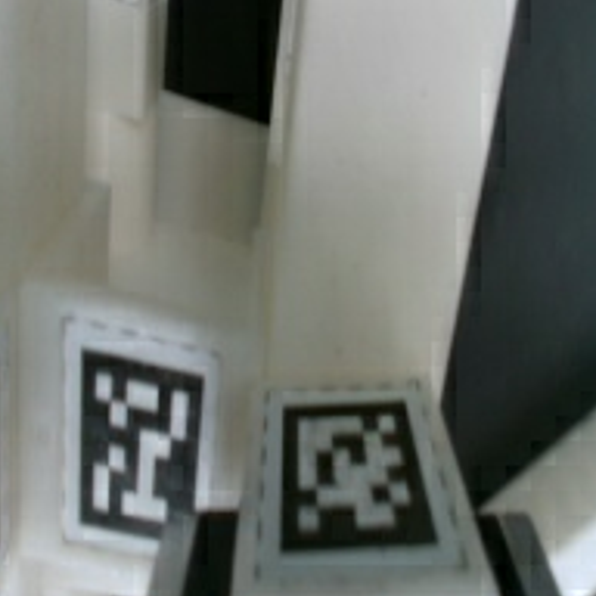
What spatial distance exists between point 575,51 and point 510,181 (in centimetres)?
3.3

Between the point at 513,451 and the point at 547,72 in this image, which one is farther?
the point at 513,451

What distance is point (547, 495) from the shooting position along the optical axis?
201 millimetres

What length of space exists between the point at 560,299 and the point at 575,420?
0.035 meters

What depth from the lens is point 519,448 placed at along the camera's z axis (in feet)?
0.685

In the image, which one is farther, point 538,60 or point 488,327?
point 488,327

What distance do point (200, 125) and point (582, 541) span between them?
0.539 ft

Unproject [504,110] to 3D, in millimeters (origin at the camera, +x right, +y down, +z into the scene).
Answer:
(75, -38, 176)

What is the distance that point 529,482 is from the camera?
208mm

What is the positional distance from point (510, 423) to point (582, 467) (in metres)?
0.029

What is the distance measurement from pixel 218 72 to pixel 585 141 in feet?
0.442

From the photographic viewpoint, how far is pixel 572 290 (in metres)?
0.193

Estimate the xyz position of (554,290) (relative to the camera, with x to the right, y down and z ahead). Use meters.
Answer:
(0.102, -0.002, 0.192)

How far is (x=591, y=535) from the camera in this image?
0.185 meters

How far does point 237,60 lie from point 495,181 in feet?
0.321

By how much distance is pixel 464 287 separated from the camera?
0.191 meters

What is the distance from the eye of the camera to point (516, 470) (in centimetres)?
21.1

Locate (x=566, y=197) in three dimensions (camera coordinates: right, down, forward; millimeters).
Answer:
(102, -22, 184)

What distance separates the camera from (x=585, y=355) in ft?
0.655

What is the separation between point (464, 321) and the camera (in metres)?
0.194
